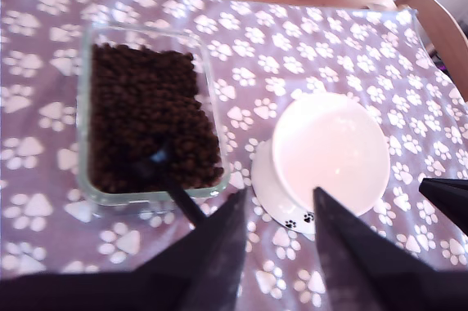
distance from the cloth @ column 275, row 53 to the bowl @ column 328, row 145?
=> 0.185 metres
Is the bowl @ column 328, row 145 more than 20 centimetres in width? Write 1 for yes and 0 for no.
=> 0
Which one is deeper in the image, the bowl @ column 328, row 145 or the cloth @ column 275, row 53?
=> The cloth
